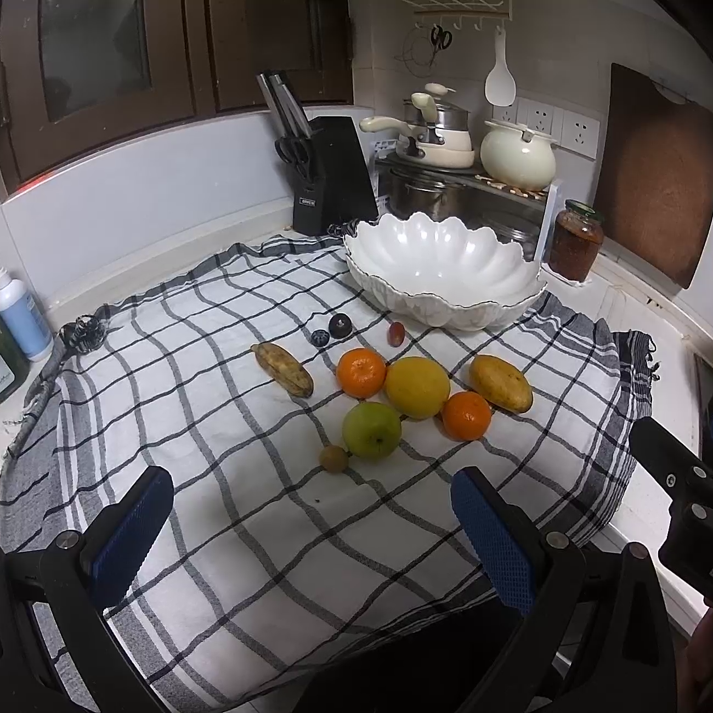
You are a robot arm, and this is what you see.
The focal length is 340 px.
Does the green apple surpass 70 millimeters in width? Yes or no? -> no
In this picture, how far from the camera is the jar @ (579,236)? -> about 428 millimeters
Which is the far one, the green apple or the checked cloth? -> the green apple
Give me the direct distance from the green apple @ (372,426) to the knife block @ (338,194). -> about 480 millimeters
